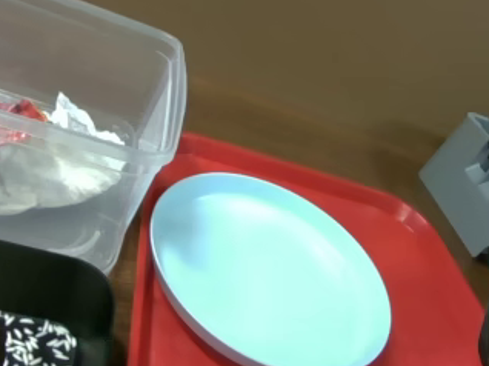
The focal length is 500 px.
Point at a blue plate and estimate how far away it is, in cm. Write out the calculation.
Position in the image: (269, 280)
Opposite edges: (157, 205), (378, 353)
Span in the image = √((378 − 157)² + (353 − 205)²) = 266 px
Real span ≈ 18.0 cm
Depth = focal length × real span ÷ span in the image = 500 × 18.0 ÷ 266 = 33.8 cm
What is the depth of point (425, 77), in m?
0.660
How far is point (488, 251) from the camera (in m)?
0.519
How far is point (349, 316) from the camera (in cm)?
35.8
